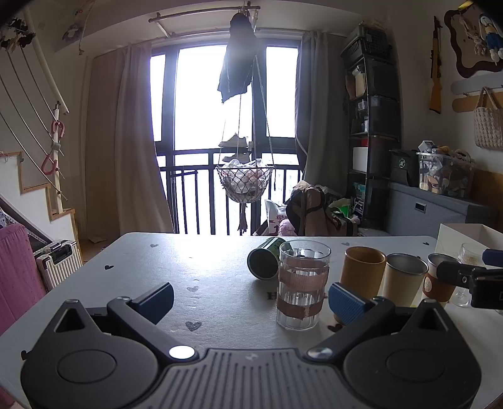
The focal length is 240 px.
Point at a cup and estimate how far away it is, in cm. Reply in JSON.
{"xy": [304, 260], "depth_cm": 30.5}
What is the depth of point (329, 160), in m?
1.867
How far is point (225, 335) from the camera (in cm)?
32.6
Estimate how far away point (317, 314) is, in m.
0.334
